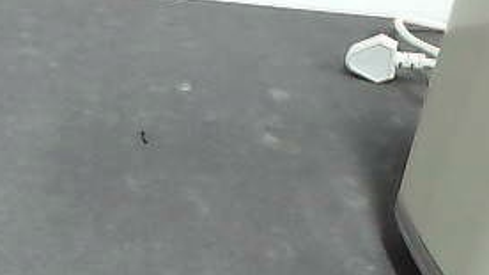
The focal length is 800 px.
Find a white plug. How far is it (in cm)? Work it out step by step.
Position in the image: (376, 59)
Opposite edges: (381, 34), (394, 76)
Size in the image = sqrt((394 - 381)^2 + (76 - 34)^2) = 44 px
Real size: about 3.3 cm
Distance = focal length * real size / size in the image = 800 * 3.3 / 44 = 60.0 cm
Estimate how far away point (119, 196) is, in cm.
41.9
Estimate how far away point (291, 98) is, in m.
0.560
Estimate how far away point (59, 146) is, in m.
0.456
